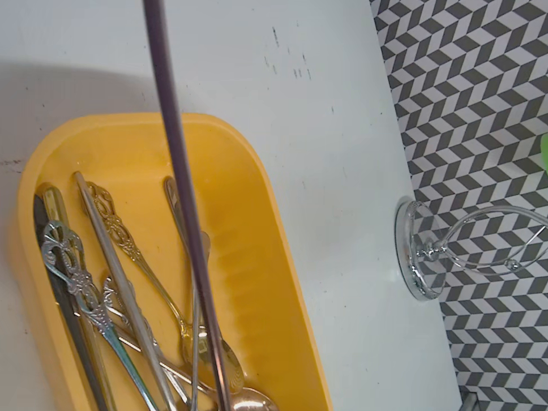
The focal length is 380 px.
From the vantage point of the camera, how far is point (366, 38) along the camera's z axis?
0.71m

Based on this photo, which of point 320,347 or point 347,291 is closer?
point 320,347

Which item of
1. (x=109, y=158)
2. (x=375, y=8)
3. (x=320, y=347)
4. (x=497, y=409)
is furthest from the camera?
(x=375, y=8)

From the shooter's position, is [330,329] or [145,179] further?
[330,329]

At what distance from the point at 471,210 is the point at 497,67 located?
204 mm

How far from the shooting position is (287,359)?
0.28 metres

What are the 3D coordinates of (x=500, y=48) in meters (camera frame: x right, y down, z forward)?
(0.327, -0.215, 0.657)

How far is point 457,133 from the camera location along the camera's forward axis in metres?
0.70

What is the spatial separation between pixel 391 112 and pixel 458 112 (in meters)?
0.10

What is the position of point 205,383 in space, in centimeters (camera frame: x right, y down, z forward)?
(-4.9, 12.0, 25.6)

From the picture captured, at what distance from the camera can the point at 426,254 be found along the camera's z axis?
2.072 ft

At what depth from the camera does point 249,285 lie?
28.7cm

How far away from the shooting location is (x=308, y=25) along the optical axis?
0.55m

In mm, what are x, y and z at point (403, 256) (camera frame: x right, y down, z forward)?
(191, 76, 613)

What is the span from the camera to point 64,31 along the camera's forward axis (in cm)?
25.5

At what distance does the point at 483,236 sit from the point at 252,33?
48.5 cm

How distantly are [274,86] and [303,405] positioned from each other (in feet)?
1.04

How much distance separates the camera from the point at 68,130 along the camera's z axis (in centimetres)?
18.4

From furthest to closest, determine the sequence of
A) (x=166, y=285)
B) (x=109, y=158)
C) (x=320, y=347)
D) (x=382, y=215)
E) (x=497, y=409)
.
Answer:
(x=497, y=409)
(x=382, y=215)
(x=320, y=347)
(x=166, y=285)
(x=109, y=158)

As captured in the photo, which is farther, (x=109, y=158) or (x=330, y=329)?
(x=330, y=329)

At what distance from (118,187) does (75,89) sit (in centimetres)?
6.8

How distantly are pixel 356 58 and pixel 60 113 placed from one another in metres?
0.52

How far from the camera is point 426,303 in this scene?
667 millimetres
